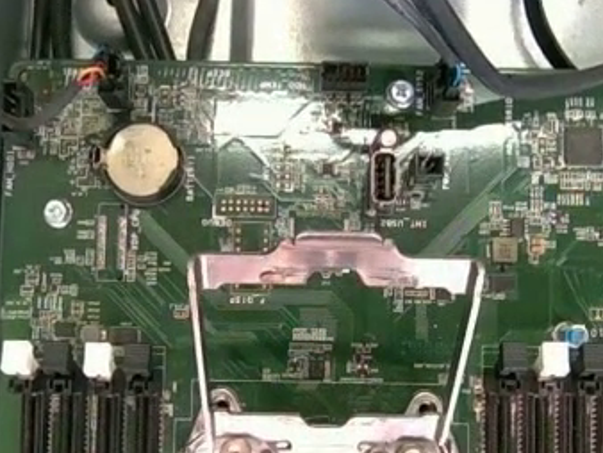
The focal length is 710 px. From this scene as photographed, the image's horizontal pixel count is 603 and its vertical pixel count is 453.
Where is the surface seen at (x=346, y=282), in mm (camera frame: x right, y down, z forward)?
(12, 15, 191)

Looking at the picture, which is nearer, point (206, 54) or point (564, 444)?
point (564, 444)

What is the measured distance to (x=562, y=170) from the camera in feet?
0.660

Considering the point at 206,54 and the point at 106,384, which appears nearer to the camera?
the point at 106,384

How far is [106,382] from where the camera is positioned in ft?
0.593

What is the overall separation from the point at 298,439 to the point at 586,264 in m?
0.093

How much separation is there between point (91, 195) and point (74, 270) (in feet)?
0.070

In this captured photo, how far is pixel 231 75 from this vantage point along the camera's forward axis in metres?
0.205

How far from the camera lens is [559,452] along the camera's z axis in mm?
183

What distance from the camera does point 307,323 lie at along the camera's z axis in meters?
0.192

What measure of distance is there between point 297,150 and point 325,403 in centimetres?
7.0

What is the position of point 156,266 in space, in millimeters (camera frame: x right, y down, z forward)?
(-40, 11, 195)

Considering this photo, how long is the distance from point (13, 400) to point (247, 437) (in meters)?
0.064

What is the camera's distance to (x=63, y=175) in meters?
0.199

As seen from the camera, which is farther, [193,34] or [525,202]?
[193,34]

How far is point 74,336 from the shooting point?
0.625 feet

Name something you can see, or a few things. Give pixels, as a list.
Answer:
- cover (338,254)

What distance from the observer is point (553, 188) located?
200mm
